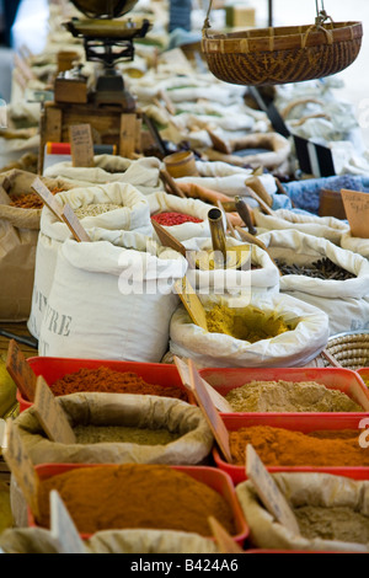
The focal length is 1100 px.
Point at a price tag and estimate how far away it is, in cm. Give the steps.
Pixel: (209, 412)
Edge pixels: (188, 359), (231, 461)
Span in the image = sqrt((231 - 188)**2 + (461 - 359)**2) = 111 px
Physical span ~ 17.0 cm
Distance = focal length * physical span / span in the image = 1100 * 17.0 / 111 = 168.5 cm
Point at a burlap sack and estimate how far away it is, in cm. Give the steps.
Pixel: (129, 418)
Edge pixels: (21, 431), (210, 431)
Span in the image = 210 - 21 = 189 px
Physical span ~ 29.9 cm
Distance = focal length * physical span / span in the image = 1100 * 29.9 / 189 = 174.0 cm
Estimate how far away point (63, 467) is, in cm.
161.1
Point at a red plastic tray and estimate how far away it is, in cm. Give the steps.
Pixel: (191, 471)
Edge pixels: (36, 469), (238, 501)
Span in the image = sqrt((238 - 36)**2 + (501 - 469)**2) = 205 px
Physical span ~ 30.0 cm
Distance = focal length * physical span / span in the image = 1100 * 30.0 / 205 = 161.0 cm
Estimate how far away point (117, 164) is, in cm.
294.4
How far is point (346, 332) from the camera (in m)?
2.27
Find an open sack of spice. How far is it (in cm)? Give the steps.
Pixel: (251, 332)
Edge pixels: (170, 335), (327, 330)
Span in the image = sqrt((327 - 170)**2 + (335 - 330)**2) = 157 px
Physical span ~ 29.0 cm
Distance = focal length * physical span / span in the image = 1100 * 29.0 / 157 = 203.2 cm
